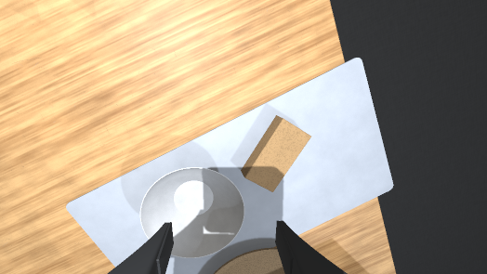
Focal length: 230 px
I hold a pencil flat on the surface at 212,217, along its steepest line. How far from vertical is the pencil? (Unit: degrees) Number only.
45
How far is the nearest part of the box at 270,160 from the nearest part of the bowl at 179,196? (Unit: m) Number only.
0.02
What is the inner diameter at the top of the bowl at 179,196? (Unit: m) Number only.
0.14
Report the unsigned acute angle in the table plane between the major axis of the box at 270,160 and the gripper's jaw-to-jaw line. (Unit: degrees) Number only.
58
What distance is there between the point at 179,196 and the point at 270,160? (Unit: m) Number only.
0.15
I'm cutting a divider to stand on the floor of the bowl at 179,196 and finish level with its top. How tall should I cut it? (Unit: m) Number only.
0.05
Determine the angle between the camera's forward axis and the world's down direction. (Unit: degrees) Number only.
19
